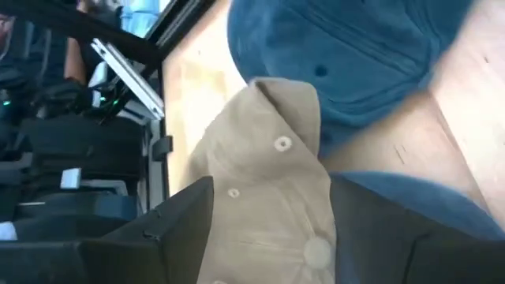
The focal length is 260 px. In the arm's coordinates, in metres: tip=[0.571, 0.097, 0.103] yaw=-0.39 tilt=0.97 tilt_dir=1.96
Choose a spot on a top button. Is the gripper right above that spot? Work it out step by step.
Top button: pixel (282, 144)
Where the gripper would land: (324, 191)
Error right in the image ~ -0.006 m
Error up in the image ~ 0.021 m
Image right, in the arm's axes = (cos(yaw), sin(yaw)) = (cos(-0.39), sin(-0.39)) = (0.925, -0.380)
Image up, in the arm's axes = (-sin(yaw), cos(yaw)) = (0.380, 0.925)
Move = error right * image right + error up * image up = -0.006 * (0.925, -0.380) + 0.021 * (0.380, 0.925) = (0.002, 0.022) m
Goal = tip + move = (0.571, 0.097) + (0.002, 0.022) = (0.573, 0.119) m
Length of the move = sqrt(0.002**2 + 0.022**2) = 0.022 m
Lined up (within 0.02 m)? 0.022 >= 0.02, so no
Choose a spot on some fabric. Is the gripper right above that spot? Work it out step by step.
Fabric: pixel (272, 237)
Where the gripper would land: (324, 191)
Error right in the image ~ -0.037 m
Error up in the image ~ -0.025 m
Image right, in the arm's axes = (cos(yaw), sin(yaw)) = (cos(-0.39), sin(-0.39)) = (0.925, -0.380)
Image up, in the arm's axes = (-sin(yaw), cos(yaw)) = (0.380, 0.925)
Move = error right * image right + error up * image up = -0.037 * (0.925, -0.380) + (-0.025) * (0.380, 0.925) = (-0.044, -0.009) m
Goal = tip + move = (0.571, 0.097) + (-0.044, -0.009) = (0.527, 0.088) m
Length of the move = sqrt((-0.044)**2 + (-0.009)**2) = 0.045 m
Lined up (within 0.02 m)? 0.045 >= 0.02, so no
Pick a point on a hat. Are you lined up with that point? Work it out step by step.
Hat: pixel (357, 46)
Where the gripper would land: (324, 191)
Error right in the image ~ 0.014 m
Error up in the image ~ 0.099 m
Image right, in the arm's axes = (cos(yaw), sin(yaw)) = (cos(-0.39), sin(-0.39)) = (0.925, -0.380)
Image up, in the arm's axes = (-sin(yaw), cos(yaw)) = (0.380, 0.925)
Move = error right * image right + error up * image up = 0.014 * (0.925, -0.380) + 0.099 * (0.380, 0.925) = (0.051, 0.086) m
Goal = tip + move = (0.571, 0.097) + (0.051, 0.086) = (0.622, 0.183) m
Length of the move = sqrt(0.051**2 + 0.086**2) = 0.100 m
Lined up (within 0.02 m)? 0.100 >= 0.02, so no
